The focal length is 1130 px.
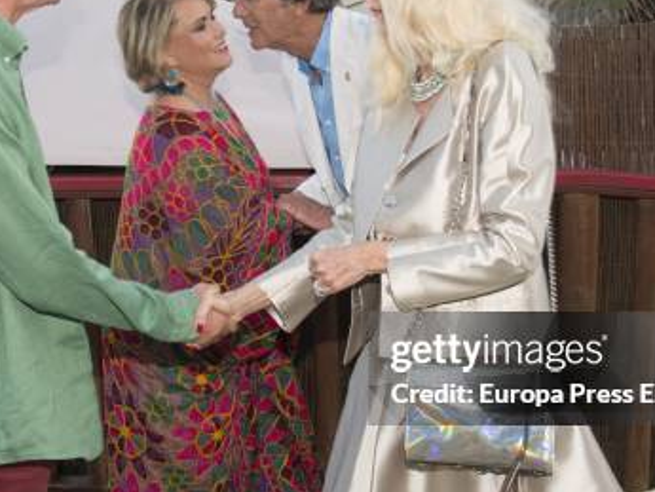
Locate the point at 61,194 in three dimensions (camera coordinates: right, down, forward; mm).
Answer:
(-841, -162, 3522)

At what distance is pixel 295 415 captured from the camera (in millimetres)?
3324

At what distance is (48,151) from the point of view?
5162 mm

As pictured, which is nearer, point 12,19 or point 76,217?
point 12,19

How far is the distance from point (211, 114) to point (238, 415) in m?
0.81

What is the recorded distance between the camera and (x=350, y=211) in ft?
8.01

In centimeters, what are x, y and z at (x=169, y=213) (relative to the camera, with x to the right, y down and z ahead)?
(-38, -8, 272)

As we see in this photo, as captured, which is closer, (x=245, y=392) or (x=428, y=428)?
(x=428, y=428)

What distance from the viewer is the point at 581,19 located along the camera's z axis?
8.16 m

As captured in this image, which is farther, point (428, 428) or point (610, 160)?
point (610, 160)

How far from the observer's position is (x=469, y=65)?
6.56ft

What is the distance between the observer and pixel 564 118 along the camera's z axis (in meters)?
5.67

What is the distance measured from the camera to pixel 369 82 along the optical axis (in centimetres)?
226

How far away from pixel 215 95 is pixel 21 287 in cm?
110

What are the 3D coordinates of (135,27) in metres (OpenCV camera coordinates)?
(-0.47, -0.53, 2.72)

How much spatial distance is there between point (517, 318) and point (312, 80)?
1.47 m

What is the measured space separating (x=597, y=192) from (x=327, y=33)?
93 centimetres

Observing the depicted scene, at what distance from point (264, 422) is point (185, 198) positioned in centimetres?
88

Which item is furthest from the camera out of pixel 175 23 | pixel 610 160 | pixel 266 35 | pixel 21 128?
pixel 610 160

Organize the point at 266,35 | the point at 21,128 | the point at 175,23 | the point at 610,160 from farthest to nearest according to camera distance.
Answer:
the point at 610,160
the point at 266,35
the point at 175,23
the point at 21,128

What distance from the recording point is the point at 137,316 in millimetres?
2047

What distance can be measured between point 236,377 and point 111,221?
1032 millimetres

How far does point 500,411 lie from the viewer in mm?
2038
